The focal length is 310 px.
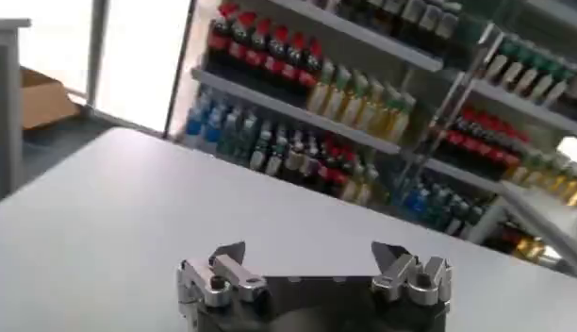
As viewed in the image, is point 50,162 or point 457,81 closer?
point 457,81

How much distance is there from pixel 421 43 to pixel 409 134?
0.356 metres

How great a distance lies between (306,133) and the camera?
148.4cm

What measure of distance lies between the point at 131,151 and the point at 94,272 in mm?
218

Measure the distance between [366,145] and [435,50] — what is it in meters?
0.505

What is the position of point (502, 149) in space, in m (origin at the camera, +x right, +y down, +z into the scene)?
(0.943, -0.072, 1.346)

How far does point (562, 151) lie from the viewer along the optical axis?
5.533ft

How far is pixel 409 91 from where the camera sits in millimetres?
1556

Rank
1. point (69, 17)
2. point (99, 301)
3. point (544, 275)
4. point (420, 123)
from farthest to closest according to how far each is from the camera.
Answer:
point (69, 17), point (420, 123), point (544, 275), point (99, 301)

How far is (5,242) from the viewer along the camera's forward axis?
0.859 ft

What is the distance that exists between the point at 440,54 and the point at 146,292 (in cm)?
132.4

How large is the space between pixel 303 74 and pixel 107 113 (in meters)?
1.376

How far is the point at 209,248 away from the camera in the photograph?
34.1 centimetres

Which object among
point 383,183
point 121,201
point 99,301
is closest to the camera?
point 99,301

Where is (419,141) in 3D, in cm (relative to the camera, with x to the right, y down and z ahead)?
(51.4, -9.8, 121.7)

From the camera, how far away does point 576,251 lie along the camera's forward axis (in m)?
0.883

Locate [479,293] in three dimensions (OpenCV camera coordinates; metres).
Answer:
(0.288, 0.192, 0.457)

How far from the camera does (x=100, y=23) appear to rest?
1689mm

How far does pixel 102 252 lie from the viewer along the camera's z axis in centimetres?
28.8

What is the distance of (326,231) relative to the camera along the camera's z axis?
17.76 inches

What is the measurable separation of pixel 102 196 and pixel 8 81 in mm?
754

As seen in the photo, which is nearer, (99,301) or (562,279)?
(99,301)

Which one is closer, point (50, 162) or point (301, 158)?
point (301, 158)
